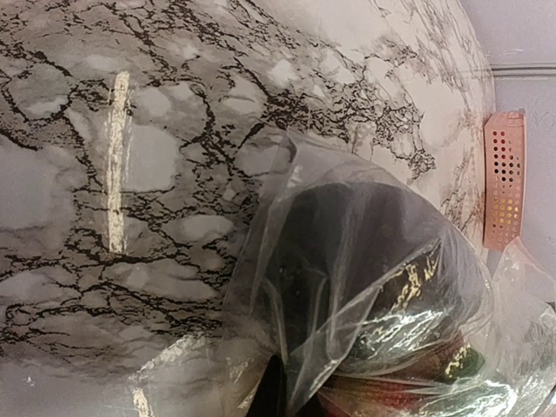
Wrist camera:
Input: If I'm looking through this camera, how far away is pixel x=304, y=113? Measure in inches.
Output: 5 inches.
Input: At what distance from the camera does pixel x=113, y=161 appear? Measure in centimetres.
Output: 8 centimetres.
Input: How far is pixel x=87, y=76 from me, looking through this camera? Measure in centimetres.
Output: 7 centimetres.
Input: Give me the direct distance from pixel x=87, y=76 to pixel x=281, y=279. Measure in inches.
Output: 4 inches.
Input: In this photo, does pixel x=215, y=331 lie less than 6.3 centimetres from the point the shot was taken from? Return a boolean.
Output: False
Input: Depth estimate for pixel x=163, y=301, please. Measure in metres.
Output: 0.09 metres.
